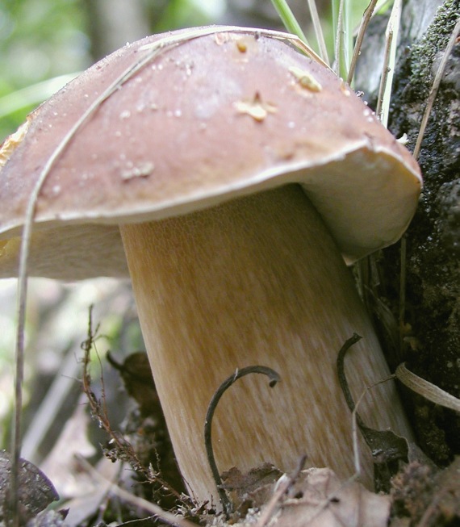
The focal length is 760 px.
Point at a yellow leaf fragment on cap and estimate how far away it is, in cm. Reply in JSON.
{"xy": [255, 107], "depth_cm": 16.8}
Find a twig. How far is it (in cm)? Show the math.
Location: (209, 422)
Edge pixels: (225, 512), (246, 367)
Apparent size = sqrt((246 - 225)**2 + (512 - 367)**2) = 147 px
True size ~ 3.8 cm
Distance from the camera = focal length * true size / apparent size = 760 * 3.8 / 147 = 19.6 cm
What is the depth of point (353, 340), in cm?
20.8
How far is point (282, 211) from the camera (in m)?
0.212
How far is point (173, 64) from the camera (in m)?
0.182
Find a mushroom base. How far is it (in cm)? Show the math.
Location: (257, 320)
Edge pixels: (196, 214), (339, 475)
Apparent size = sqrt((339 - 196)**2 + (475 - 214)**2) = 298 px
True size ~ 8.1 cm
Distance from the camera = focal length * true size / apparent size = 760 * 8.1 / 298 = 20.7 cm
